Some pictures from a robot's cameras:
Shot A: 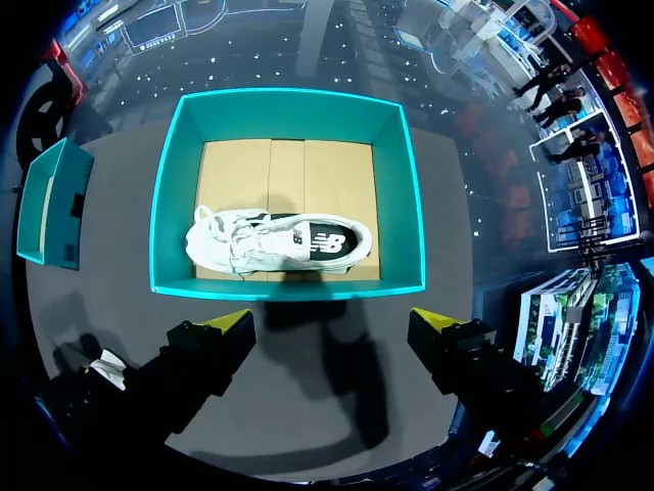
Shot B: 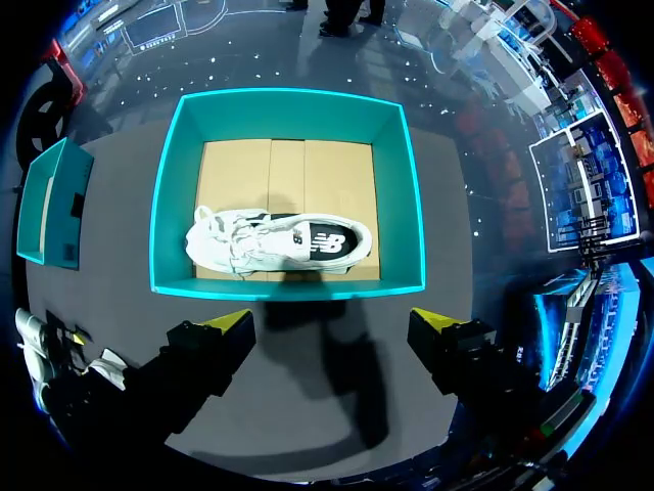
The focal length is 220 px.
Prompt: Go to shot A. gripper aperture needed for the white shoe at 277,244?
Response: about 7.4 centimetres

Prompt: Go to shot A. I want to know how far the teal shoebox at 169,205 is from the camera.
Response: about 24.6 centimetres

